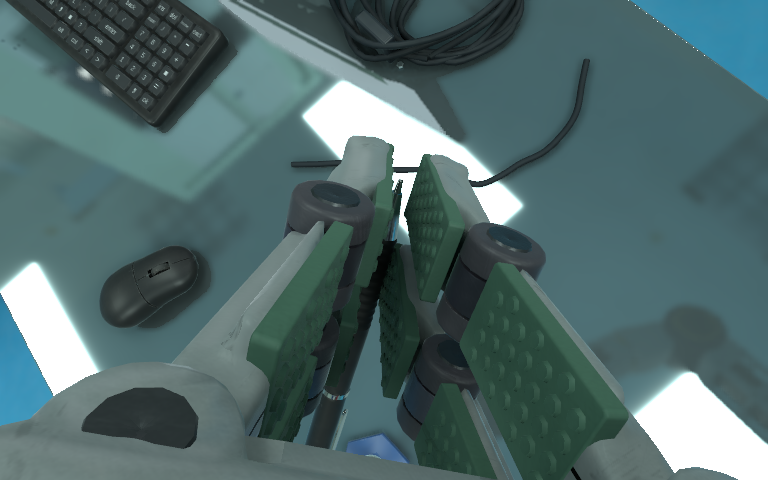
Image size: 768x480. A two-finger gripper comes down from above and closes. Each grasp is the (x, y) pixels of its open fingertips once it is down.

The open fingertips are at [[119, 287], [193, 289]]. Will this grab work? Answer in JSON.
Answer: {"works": false, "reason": "finger_hits_object"}

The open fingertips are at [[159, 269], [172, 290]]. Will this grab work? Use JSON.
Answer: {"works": false, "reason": "too_narrow"}

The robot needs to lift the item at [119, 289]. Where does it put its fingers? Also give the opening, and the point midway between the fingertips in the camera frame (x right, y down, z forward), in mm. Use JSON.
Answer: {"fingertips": [[149, 248], [161, 330]], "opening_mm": 90, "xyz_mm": [-240, 51, 491]}

